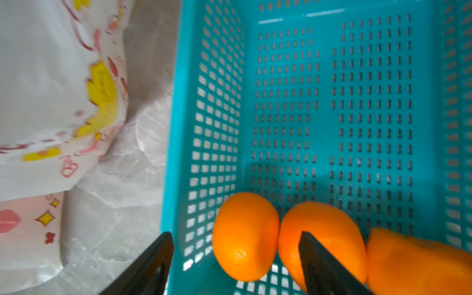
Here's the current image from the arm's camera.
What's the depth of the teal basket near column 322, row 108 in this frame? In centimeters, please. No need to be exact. around 20 cm
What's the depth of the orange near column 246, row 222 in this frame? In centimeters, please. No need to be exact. around 14 cm
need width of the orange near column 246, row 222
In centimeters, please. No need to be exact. around 6 cm
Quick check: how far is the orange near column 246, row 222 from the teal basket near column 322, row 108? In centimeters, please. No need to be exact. around 15 cm
